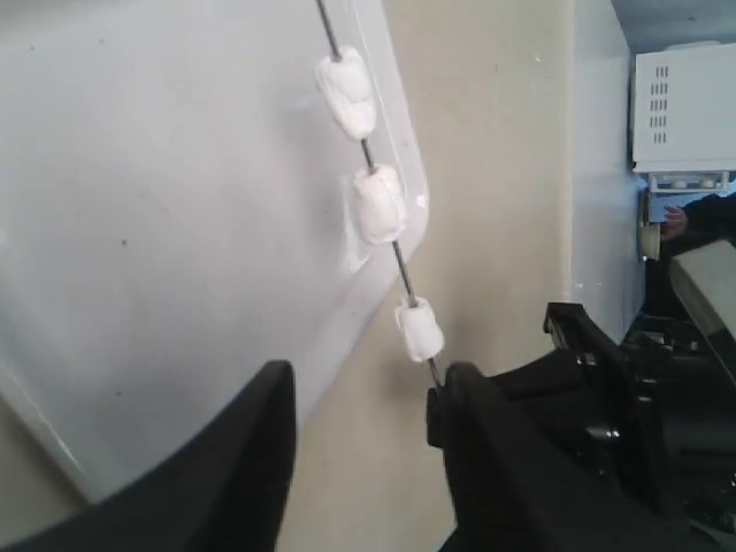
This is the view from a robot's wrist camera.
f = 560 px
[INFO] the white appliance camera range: 149.1cm
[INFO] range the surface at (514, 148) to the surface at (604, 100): 70.7cm
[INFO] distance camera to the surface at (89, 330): 16.7cm
